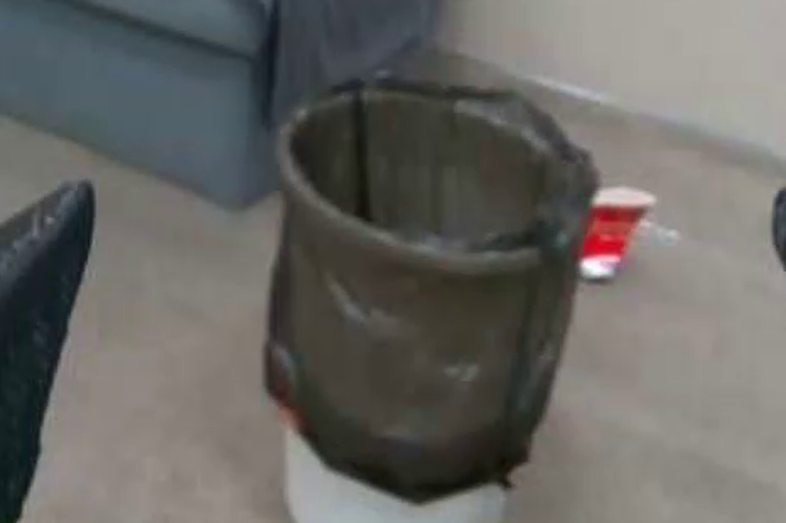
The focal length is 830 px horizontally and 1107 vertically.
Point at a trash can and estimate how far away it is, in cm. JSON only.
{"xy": [415, 323], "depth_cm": 53.7}
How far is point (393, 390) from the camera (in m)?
0.561
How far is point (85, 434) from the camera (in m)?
0.731
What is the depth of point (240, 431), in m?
0.767
